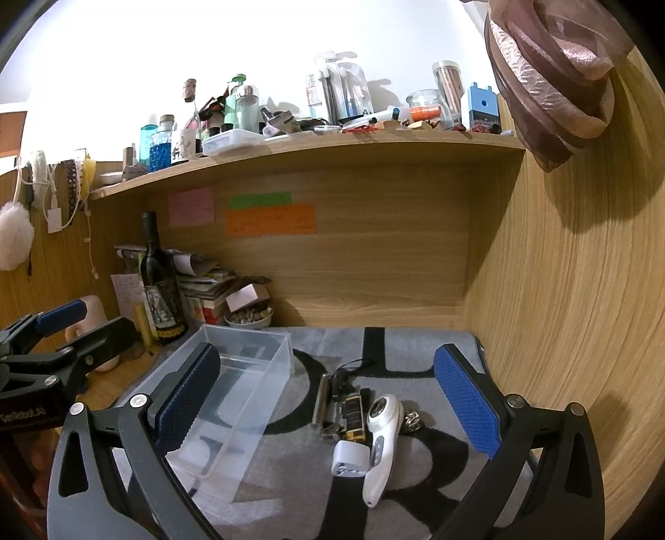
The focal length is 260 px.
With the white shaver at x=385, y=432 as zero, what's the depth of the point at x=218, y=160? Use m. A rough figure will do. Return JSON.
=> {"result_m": 0.04}
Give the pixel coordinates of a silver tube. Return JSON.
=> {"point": [321, 401]}
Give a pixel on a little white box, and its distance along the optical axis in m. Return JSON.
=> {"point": [350, 458], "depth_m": 0.21}
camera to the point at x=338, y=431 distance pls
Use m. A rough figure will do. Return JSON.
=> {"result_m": 0.27}
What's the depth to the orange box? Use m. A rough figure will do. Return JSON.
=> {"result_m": null}
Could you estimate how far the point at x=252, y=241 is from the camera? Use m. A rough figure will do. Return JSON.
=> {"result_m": 0.55}
